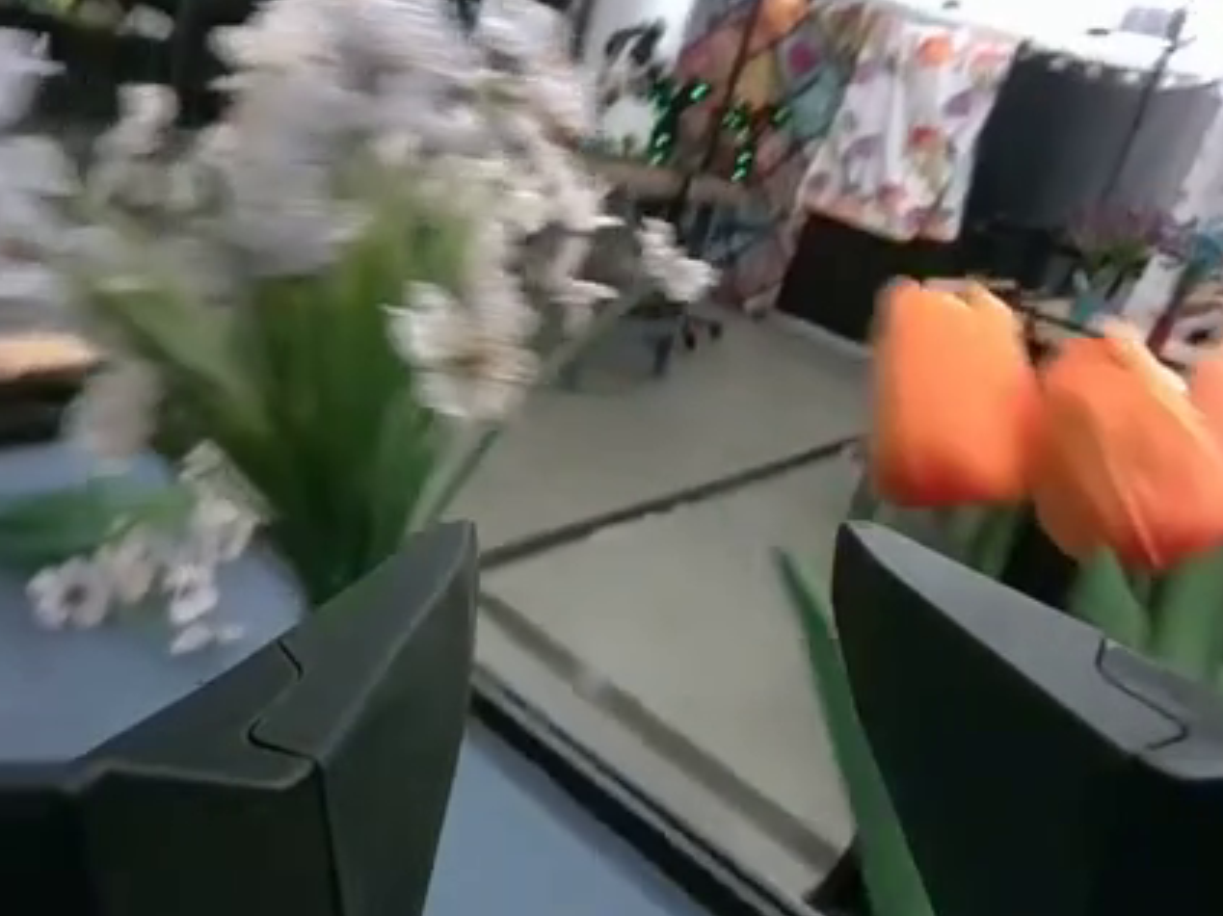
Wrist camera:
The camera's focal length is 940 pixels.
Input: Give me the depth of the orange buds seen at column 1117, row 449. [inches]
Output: 6.4 in.
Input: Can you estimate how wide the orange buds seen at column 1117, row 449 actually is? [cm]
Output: 3.1 cm.
